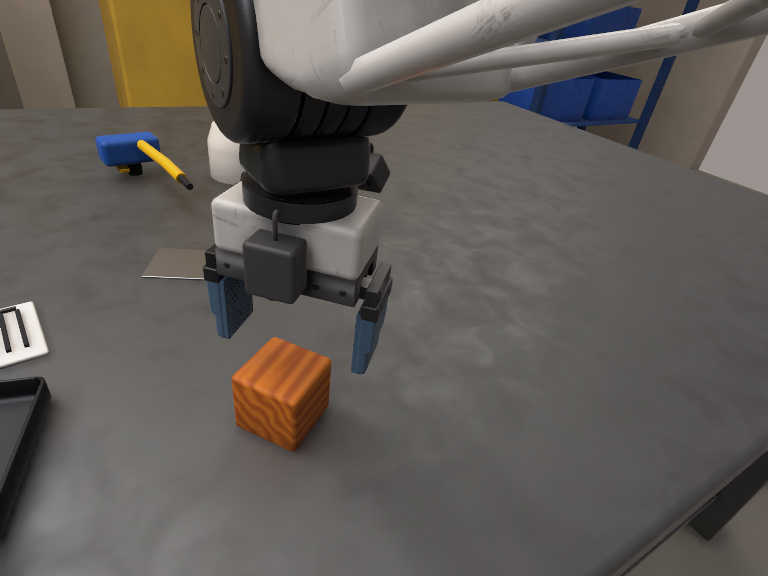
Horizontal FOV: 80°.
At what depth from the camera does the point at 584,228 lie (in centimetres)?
82.7

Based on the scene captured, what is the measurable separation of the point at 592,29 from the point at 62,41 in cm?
361.3

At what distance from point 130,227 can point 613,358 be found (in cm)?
65.6

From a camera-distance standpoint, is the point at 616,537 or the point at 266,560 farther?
the point at 616,537

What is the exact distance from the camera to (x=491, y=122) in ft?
4.692

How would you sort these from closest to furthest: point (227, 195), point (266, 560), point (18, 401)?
point (227, 195)
point (266, 560)
point (18, 401)

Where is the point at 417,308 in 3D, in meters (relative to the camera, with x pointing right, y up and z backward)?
(0.041, -0.025, -0.565)

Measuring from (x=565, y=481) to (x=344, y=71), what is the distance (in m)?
0.372

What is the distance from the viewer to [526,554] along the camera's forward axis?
0.330m

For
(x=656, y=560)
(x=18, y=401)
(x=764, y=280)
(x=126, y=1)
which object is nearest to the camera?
(x=18, y=401)

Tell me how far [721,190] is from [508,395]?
3.323 ft

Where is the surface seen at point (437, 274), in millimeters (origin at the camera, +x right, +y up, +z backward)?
(74, 19, -637)

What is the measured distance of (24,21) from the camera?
2.727 metres

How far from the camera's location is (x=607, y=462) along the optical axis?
1.328 feet

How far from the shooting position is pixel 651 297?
651 mm

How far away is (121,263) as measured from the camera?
0.573 meters

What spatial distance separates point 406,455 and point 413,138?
0.957 metres

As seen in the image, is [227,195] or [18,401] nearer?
[227,195]

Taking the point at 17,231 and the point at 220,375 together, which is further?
the point at 17,231

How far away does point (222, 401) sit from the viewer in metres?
0.413

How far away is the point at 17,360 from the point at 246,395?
0.235m

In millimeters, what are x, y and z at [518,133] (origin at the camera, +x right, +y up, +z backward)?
(397, 456, -1353)

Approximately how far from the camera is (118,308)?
50.2 cm
